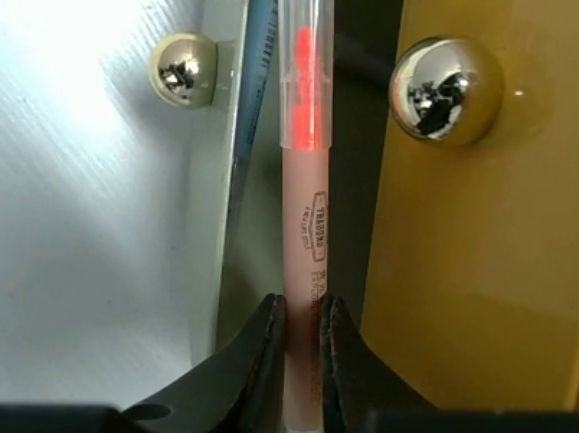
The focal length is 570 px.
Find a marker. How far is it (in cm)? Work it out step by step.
Position in the image: (304, 166)
Edges: (283, 208), (329, 208)
Apparent size = 329 − 283 = 46 px
Real size ≈ 1.2 cm
Depth = focal length × real size / apparent size = 570 × 1.2 / 46 = 14.9 cm
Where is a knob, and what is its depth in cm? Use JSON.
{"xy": [444, 89], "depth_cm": 11.1}
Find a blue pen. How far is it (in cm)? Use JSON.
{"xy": [259, 65], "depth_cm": 14.7}
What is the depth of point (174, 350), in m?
0.249
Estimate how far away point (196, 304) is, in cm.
16.7
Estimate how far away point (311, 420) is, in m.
0.160
